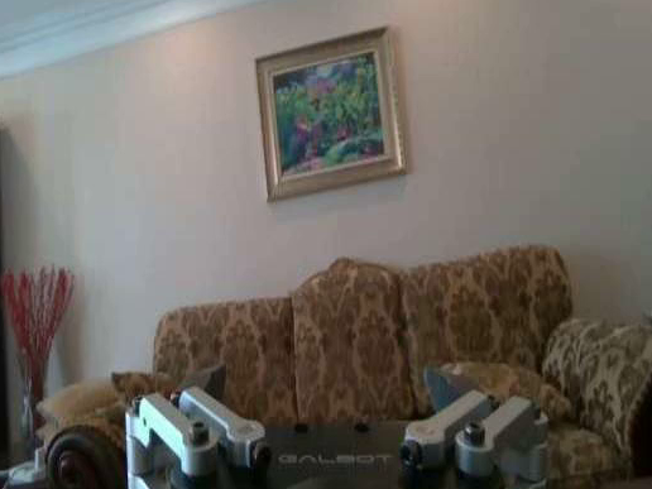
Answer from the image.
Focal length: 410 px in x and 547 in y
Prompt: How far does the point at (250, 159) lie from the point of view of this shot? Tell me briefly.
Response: Around 2.39 m.

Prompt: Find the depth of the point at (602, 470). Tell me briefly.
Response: 1.22 m, roughly.

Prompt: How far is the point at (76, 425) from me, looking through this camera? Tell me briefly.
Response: Roughly 1.47 m.

